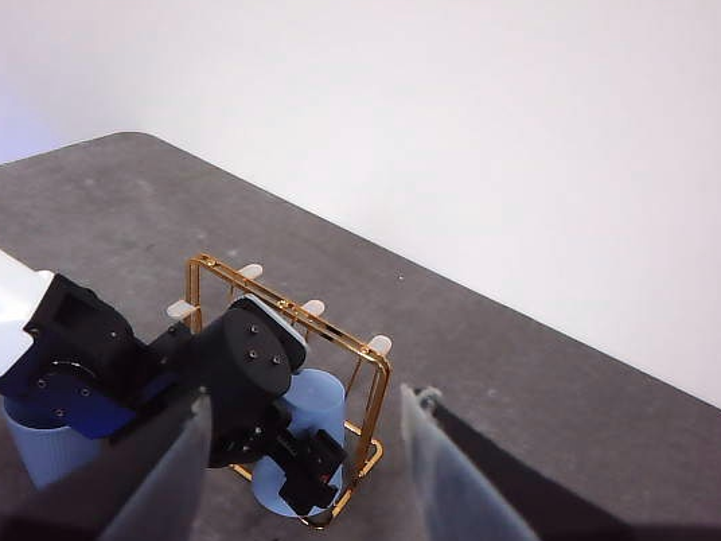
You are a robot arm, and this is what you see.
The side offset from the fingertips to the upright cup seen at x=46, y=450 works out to 21.7cm to the left.
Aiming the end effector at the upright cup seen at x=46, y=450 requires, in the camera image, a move down.
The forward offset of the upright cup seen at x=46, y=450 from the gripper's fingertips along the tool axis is 30.2cm.
